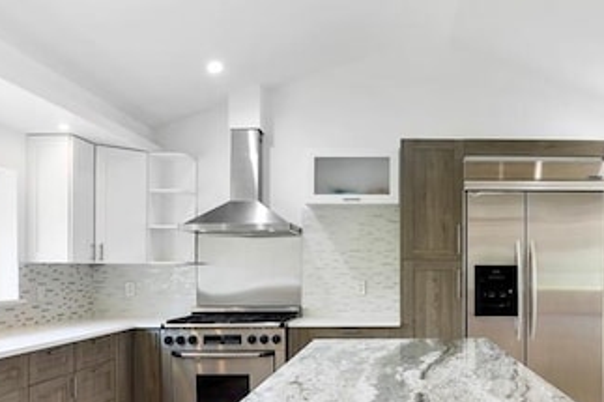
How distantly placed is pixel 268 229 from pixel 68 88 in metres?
1.56

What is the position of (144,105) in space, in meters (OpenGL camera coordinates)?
(-1.15, 0.69, -4.86)

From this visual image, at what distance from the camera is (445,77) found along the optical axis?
4.91 m

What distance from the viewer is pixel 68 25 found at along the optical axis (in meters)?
3.48

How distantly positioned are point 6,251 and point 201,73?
5.95 ft

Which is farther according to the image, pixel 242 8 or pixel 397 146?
pixel 397 146

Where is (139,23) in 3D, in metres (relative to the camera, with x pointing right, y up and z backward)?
(-0.88, 0.98, -3.68)

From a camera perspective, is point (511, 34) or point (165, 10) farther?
point (511, 34)

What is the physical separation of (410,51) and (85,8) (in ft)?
8.42

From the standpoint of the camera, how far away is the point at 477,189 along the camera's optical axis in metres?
4.34

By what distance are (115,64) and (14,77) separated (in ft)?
2.50

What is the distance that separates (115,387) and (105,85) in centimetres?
205

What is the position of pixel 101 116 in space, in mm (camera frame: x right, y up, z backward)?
(-1316, 542, -4386)

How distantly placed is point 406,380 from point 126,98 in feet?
11.6

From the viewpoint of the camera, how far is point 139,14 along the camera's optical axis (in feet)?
11.8

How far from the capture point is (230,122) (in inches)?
197

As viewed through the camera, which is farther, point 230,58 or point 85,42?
point 230,58

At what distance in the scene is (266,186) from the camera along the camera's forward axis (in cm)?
503

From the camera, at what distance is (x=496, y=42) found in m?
4.50

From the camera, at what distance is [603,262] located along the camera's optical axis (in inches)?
161

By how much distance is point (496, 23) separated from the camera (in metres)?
4.19
